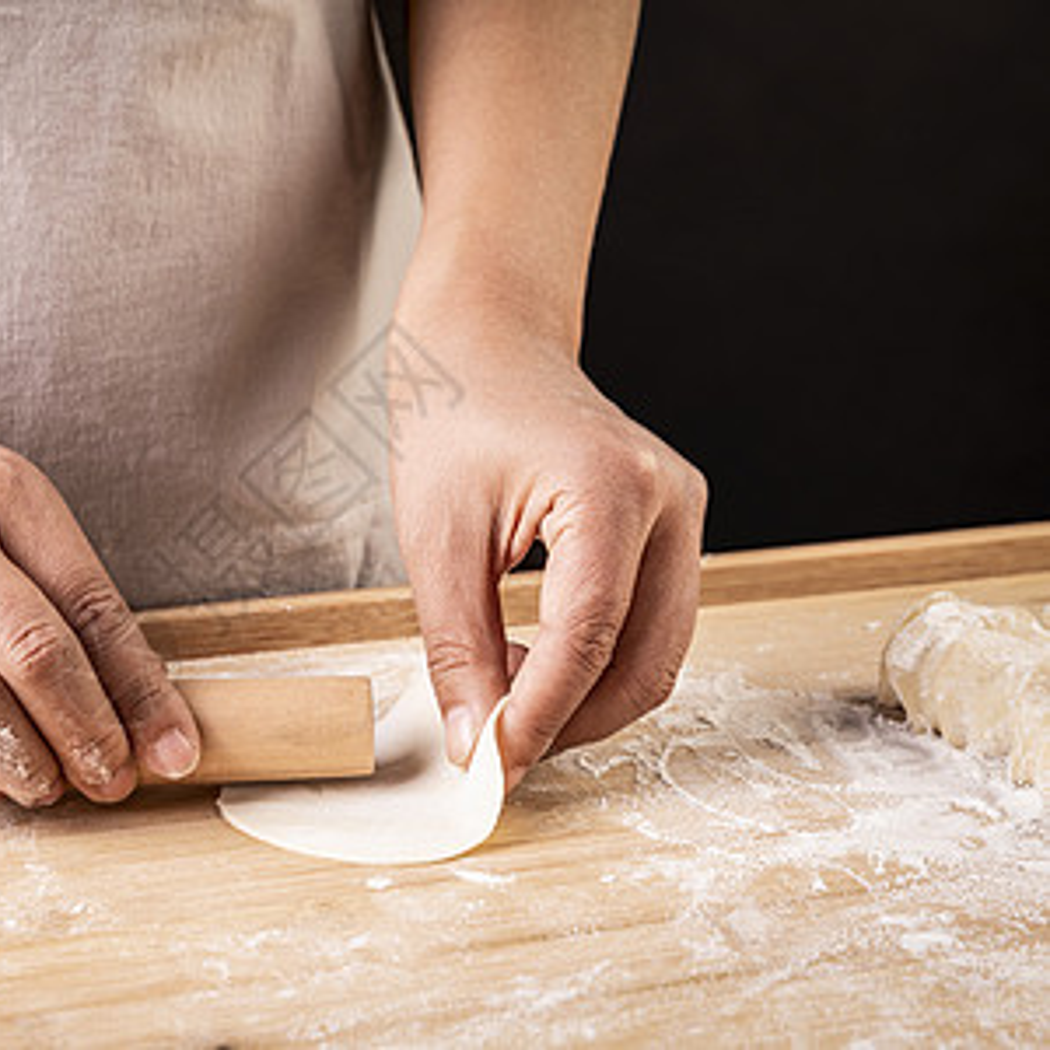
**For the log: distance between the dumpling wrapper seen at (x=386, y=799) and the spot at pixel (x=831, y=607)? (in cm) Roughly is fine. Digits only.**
23

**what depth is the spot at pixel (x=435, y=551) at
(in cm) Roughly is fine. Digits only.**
71

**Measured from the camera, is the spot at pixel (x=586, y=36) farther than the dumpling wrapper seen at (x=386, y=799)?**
yes

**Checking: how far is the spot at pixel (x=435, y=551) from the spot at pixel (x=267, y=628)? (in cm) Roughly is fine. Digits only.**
12

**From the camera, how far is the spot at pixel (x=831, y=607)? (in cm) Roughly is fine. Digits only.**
85

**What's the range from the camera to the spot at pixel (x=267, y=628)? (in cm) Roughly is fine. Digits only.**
82

